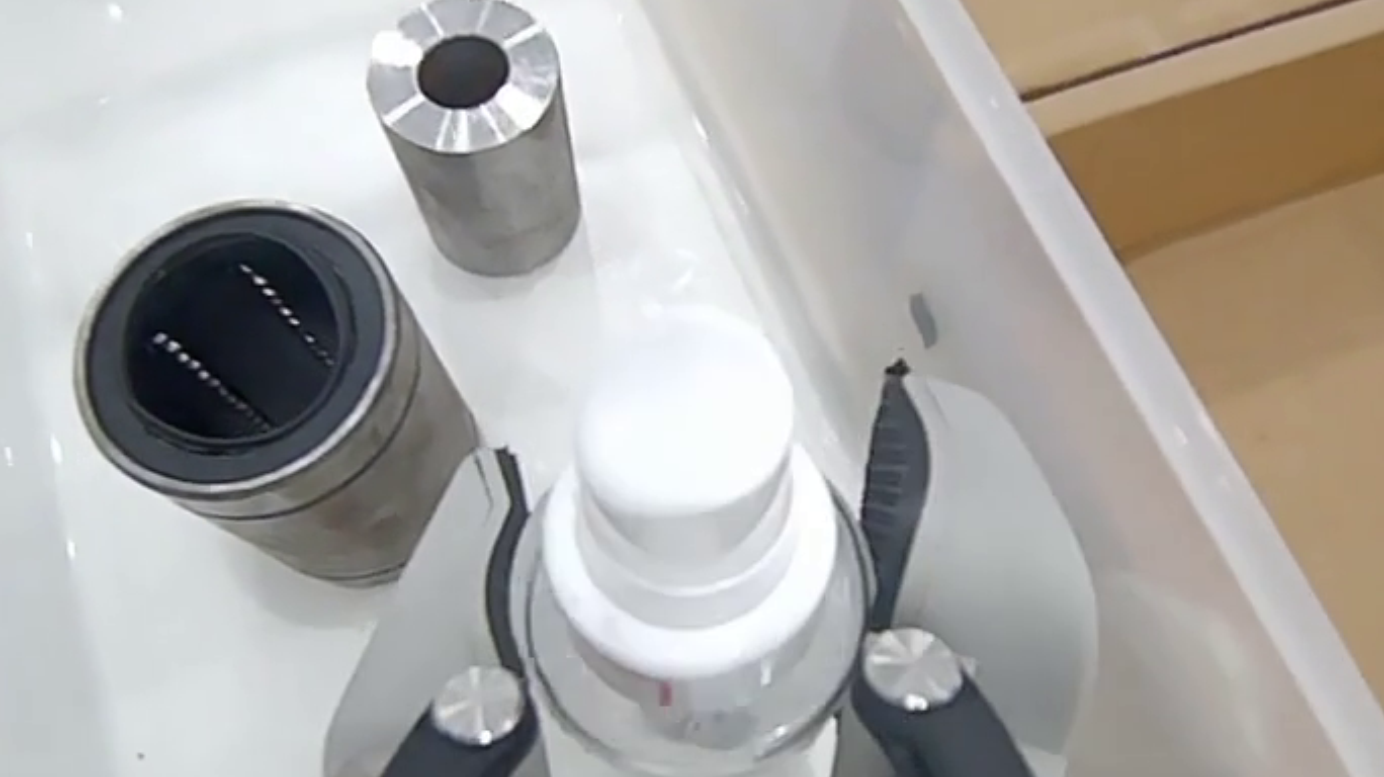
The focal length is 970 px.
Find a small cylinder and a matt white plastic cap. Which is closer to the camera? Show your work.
Small cylinder: pixel (460, 75), depth ~ 19.2 cm
Matt white plastic cap: pixel (666, 484), depth ~ 8.0 cm
Compare the depths: 8.0 < 19.2
Closer to the camera: matt white plastic cap
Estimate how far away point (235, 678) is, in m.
0.200
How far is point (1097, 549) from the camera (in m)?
0.142
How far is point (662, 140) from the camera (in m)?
0.244
